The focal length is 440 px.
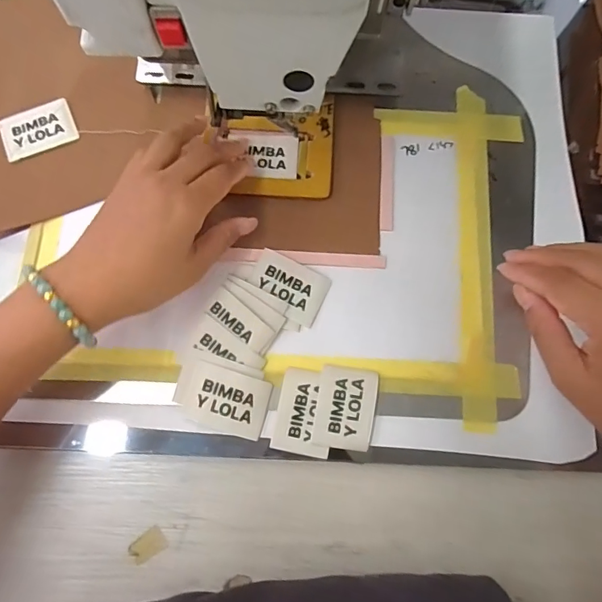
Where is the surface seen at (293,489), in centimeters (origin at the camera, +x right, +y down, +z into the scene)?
(-0.6, 13.6, 32.1)

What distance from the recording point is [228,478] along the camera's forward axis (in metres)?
0.324

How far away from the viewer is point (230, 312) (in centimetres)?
32.2

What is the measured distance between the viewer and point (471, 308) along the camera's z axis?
13.24 inches

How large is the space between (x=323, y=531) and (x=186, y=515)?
98 millimetres

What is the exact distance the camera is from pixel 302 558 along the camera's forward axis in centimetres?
31.0

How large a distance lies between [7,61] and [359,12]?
1.180ft

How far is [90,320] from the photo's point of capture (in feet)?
0.867

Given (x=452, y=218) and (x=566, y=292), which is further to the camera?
(x=452, y=218)

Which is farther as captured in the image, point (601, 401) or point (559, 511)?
point (559, 511)

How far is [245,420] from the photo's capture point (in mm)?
309

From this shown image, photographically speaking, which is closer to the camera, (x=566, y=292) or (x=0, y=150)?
(x=566, y=292)

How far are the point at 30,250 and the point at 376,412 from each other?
28.7 cm

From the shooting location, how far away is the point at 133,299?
27.8cm

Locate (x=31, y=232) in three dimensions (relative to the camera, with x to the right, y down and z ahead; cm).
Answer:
(-20.9, -5.3, 34.6)

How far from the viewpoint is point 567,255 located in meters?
0.276

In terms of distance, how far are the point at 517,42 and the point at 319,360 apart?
334mm

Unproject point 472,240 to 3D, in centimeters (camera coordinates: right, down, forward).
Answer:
(13.4, -4.7, 34.7)

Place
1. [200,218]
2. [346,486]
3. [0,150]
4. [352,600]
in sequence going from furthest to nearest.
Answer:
1. [0,150]
2. [346,486]
3. [200,218]
4. [352,600]

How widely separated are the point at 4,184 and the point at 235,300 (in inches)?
8.22

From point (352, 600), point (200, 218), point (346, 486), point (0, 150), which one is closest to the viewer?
point (352, 600)

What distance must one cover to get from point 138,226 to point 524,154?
31.0 cm

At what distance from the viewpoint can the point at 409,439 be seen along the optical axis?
31.4 cm
